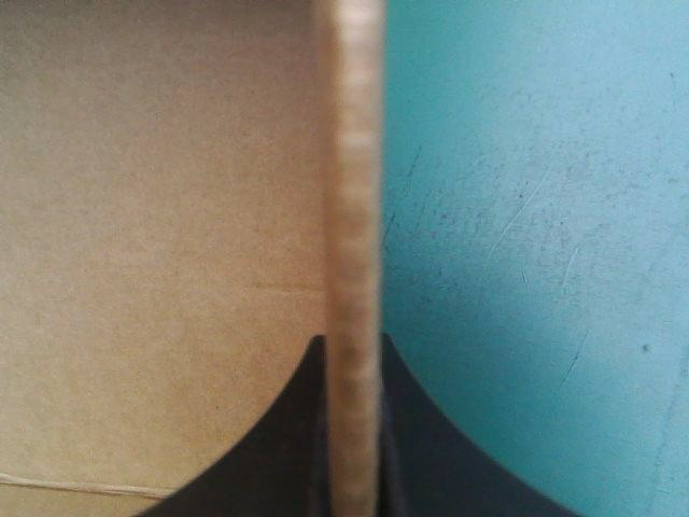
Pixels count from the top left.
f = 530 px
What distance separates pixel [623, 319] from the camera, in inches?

roughly 12.6 inches

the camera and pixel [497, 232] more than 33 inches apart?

no

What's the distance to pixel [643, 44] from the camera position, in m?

roughly 0.351 metres

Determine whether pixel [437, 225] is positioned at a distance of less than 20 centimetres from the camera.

no

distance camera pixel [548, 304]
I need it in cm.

roughly 33.7 centimetres

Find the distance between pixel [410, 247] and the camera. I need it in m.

roughly 0.378 metres

